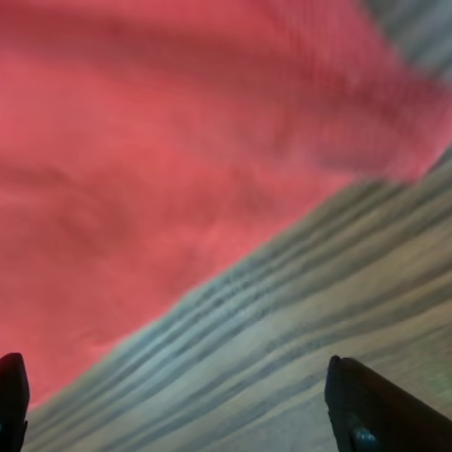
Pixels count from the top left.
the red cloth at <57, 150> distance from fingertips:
7.3 cm.
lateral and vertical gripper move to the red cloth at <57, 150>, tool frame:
Left by 3.8 cm; up by 4.1 cm.
